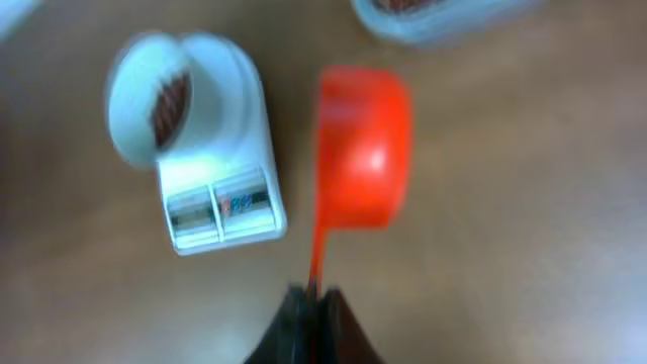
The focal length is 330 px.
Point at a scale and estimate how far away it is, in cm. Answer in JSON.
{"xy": [189, 127], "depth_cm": 28.8}
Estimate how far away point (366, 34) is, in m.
0.304
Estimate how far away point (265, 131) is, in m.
0.326
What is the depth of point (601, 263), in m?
0.219
